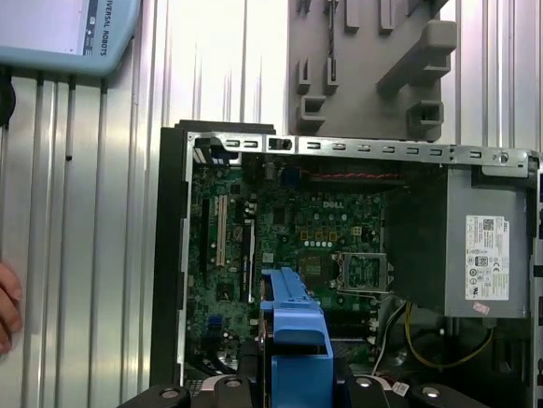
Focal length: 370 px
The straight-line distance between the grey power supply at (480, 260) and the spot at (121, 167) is 421 mm.
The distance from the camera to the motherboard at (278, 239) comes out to 468 mm.
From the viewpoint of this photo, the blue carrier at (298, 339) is 127 mm away.
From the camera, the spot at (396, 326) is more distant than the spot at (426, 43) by 111 mm.
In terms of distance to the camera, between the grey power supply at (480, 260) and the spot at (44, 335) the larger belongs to the spot at (44, 335).
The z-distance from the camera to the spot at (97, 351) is 455 mm.
